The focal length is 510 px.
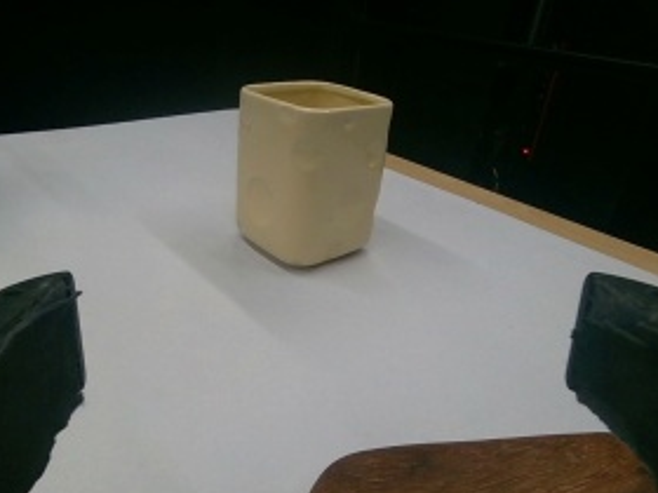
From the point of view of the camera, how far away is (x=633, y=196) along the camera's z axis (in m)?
1.570

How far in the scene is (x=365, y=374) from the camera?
0.867 feet

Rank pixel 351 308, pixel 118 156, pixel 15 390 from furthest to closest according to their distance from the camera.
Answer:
pixel 118 156, pixel 351 308, pixel 15 390

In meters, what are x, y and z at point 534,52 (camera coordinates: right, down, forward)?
(0.477, -0.454, 1.249)

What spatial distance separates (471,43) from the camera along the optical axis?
1.354 meters

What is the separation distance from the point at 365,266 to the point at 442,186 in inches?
9.58

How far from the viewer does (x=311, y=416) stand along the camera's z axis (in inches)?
9.17

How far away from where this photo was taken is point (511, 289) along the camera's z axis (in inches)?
14.25

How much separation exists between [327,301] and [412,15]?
1.477 meters

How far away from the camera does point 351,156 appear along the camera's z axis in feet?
1.068

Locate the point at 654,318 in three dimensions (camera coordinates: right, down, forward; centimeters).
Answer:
(4.6, 1.0, 7.6)

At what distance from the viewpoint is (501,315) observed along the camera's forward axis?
1.086ft

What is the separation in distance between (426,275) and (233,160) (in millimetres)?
265

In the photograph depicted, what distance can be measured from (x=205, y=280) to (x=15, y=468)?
0.863ft

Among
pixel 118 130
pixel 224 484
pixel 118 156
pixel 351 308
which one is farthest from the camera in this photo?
pixel 118 130

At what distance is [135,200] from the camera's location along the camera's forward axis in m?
0.421

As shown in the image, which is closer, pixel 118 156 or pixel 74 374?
pixel 74 374

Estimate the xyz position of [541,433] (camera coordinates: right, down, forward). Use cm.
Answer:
(9.7, 8.6, 24.3)

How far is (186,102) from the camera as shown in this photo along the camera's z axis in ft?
2.726

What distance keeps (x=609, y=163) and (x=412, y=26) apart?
73.4 cm

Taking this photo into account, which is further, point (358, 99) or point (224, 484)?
point (358, 99)

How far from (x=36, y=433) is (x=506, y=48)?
1411 mm

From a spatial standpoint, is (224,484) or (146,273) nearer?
(224,484)
